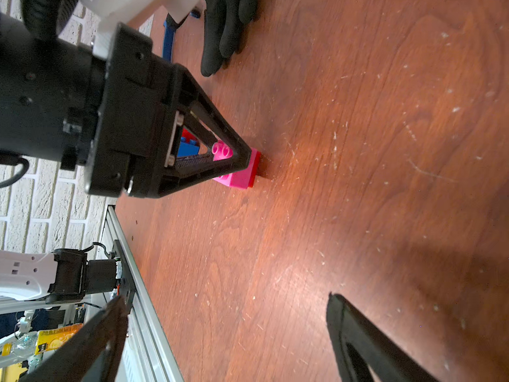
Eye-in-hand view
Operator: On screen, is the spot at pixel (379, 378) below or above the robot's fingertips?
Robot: In the image, the spot at pixel (379, 378) is below the robot's fingertips.
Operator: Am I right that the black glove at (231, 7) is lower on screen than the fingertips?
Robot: No.
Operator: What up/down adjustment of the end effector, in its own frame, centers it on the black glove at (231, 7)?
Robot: Shift 140 millimetres up.
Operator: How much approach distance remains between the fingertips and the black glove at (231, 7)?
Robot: The black glove at (231, 7): 224 millimetres.
